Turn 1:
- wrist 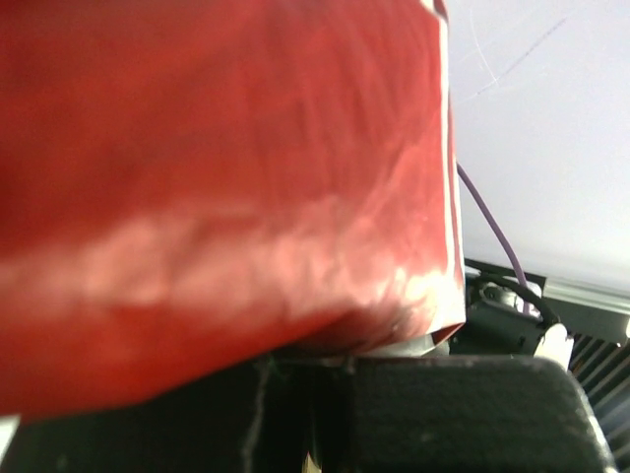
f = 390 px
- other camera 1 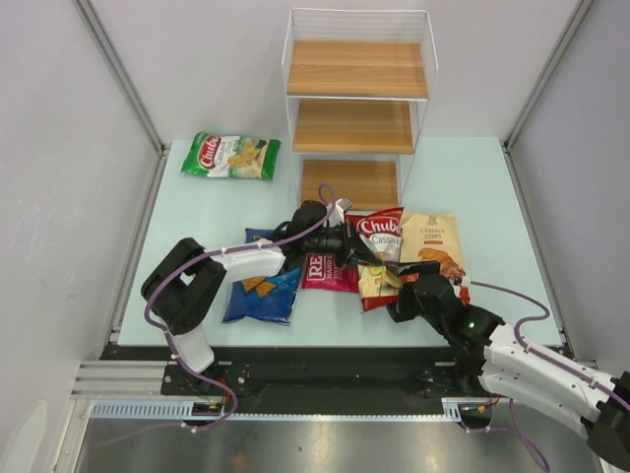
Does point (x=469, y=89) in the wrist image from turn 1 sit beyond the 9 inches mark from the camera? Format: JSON {"result": true}
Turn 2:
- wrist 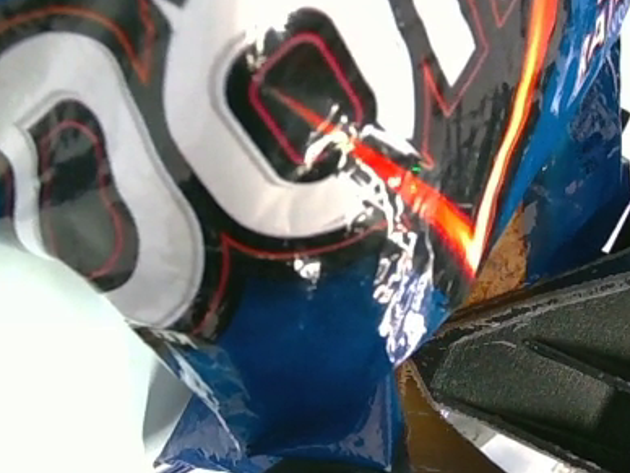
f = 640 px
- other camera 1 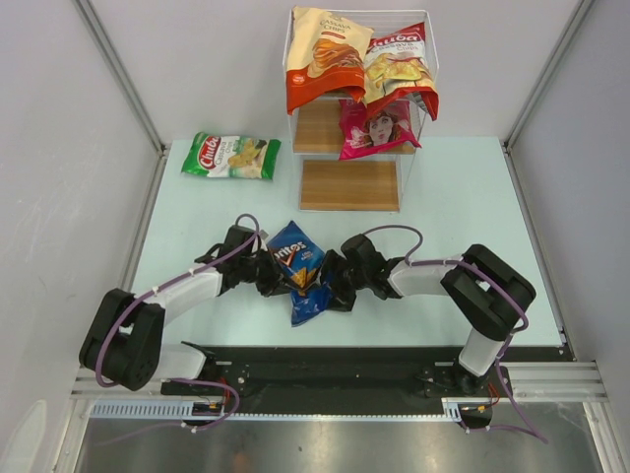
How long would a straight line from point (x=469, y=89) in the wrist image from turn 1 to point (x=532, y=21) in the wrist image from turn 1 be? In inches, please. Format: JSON {"result_in": 4.4}
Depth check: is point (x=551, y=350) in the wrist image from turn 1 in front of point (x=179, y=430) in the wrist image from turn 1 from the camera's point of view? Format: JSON {"result": false}
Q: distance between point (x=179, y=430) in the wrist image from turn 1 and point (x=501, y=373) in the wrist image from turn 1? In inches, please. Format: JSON {"result_in": 1.1}
